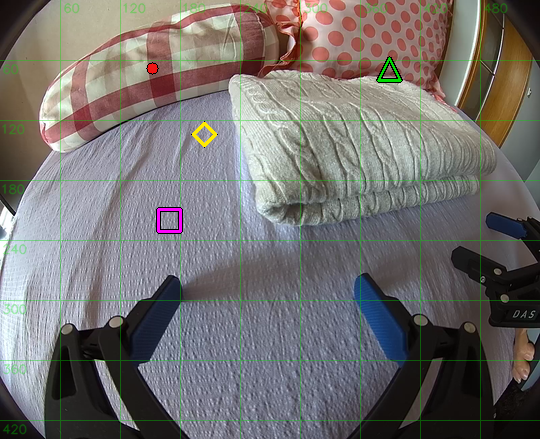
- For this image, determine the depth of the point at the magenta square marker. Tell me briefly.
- 14.4 centimetres, roughly.
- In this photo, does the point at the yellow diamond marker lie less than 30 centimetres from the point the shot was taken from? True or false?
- true
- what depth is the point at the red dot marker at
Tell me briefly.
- It's about 18.3 centimetres away.
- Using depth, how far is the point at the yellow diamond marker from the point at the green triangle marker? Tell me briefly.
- It comes to 37.4 centimetres.
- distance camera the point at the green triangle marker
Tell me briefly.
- I'd estimate 27.1 centimetres.
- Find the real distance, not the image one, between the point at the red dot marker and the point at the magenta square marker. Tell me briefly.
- About 21.9 centimetres, straight-line.
